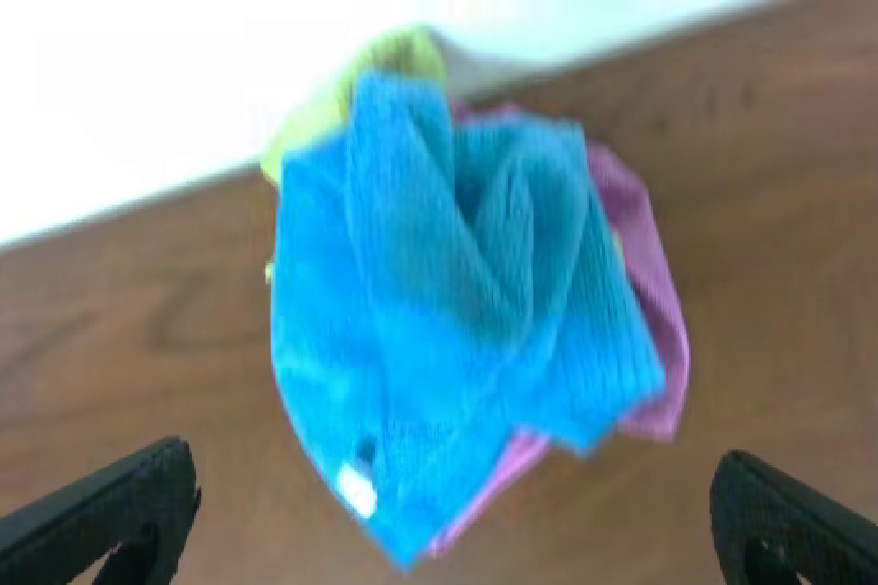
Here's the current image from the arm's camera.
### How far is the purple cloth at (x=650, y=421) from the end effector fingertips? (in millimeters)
186 millimeters

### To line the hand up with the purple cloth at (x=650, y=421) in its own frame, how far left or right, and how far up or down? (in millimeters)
94 millimeters right, then 89 millimeters down

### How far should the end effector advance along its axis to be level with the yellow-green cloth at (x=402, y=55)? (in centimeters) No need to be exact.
24 centimeters

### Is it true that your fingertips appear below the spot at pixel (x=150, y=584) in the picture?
no

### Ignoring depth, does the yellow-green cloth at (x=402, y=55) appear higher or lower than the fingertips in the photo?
higher

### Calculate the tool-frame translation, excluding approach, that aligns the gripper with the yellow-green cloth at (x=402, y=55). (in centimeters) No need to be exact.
3 centimeters left, then 7 centimeters up

